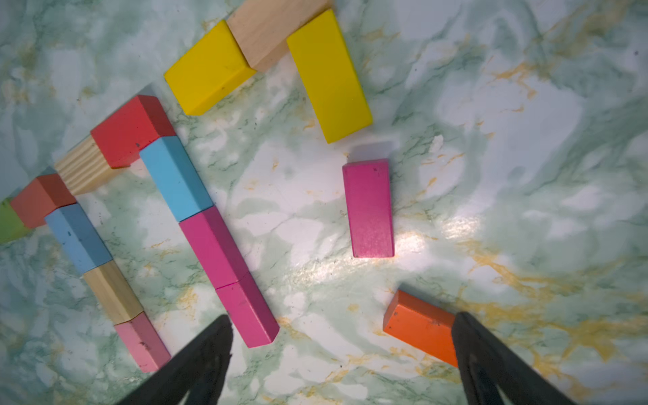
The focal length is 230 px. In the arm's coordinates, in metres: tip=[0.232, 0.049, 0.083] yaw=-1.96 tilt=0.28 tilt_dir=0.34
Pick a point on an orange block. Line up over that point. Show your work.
Orange block: pixel (417, 322)
Spot straight below the gripper: (354, 253)
Gap right in the image: about 0.045 m
Gap up in the image: about -0.046 m
Image right, in the arm's axes = (cos(yaw), sin(yaw)) = (cos(-1.96), sin(-1.96)) = (-0.379, -0.925)
Image up, in the arm's axes = (-sin(yaw), cos(yaw)) = (0.925, -0.379)
Move = gap right * image right + gap up * image up = 0.045 * (-0.379, -0.925) + (-0.046) * (0.925, -0.379) = (-0.060, -0.024) m
Target = tip + move = (0.232, 0.049) + (-0.060, -0.024) = (0.172, 0.025) m
Distance to move = sqrt((-0.060)^2 + (-0.024)^2) = 0.065 m
Already lined up (within 0.02 m)? 0.065 >= 0.02, so no
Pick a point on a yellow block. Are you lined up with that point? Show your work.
Yellow block: pixel (316, 44)
Spot straight below the gripper: (354, 253)
Gap right in the image: about -0.026 m
Gap up in the image: about 0.118 m
Image right, in the arm's axes = (cos(yaw), sin(yaw)) = (cos(-1.96), sin(-1.96)) = (-0.379, -0.925)
Image up, in the arm's axes = (-sin(yaw), cos(yaw)) = (0.925, -0.379)
Move = gap right * image right + gap up * image up = -0.026 * (-0.379, -0.925) + 0.118 * (0.925, -0.379) = (0.119, -0.021) m
Target = tip + move = (0.232, 0.049) + (0.119, -0.021) = (0.351, 0.028) m
Distance to move = sqrt(0.119^2 + (-0.021)^2) = 0.121 m
Lined up (within 0.02 m)? 0.121 >= 0.02, so no
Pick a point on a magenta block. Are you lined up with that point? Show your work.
Magenta block: pixel (365, 174)
Spot straight below the gripper: (354, 253)
Gap right in the image: about 0.005 m
Gap up in the image: about 0.051 m
Image right, in the arm's axes = (cos(yaw), sin(yaw)) = (cos(-1.96), sin(-1.96)) = (-0.379, -0.925)
Image up, in the arm's axes = (-sin(yaw), cos(yaw)) = (0.925, -0.379)
Move = gap right * image right + gap up * image up = 0.005 * (-0.379, -0.925) + 0.051 * (0.925, -0.379) = (0.045, -0.024) m
Target = tip + move = (0.232, 0.049) + (0.045, -0.024) = (0.277, 0.025) m
Distance to move = sqrt(0.045^2 + (-0.024)^2) = 0.051 m
Lined up (within 0.02 m)? 0.051 >= 0.02, so no
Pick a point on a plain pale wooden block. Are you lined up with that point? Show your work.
Plain pale wooden block: pixel (262, 23)
Spot straight below the gripper: (354, 253)
Gap right in the image: about -0.058 m
Gap up in the image: about 0.132 m
Image right, in the arm's axes = (cos(yaw), sin(yaw)) = (cos(-1.96), sin(-1.96)) = (-0.379, -0.925)
Image up, in the arm's axes = (-sin(yaw), cos(yaw)) = (0.925, -0.379)
Move = gap right * image right + gap up * image up = -0.058 * (-0.379, -0.925) + 0.132 * (0.925, -0.379) = (0.144, 0.004) m
Target = tip + move = (0.232, 0.049) + (0.144, 0.004) = (0.376, 0.053) m
Distance to move = sqrt(0.144^2 + 0.004^2) = 0.144 m
Lined up (within 0.02 m)? 0.144 >= 0.02, so no
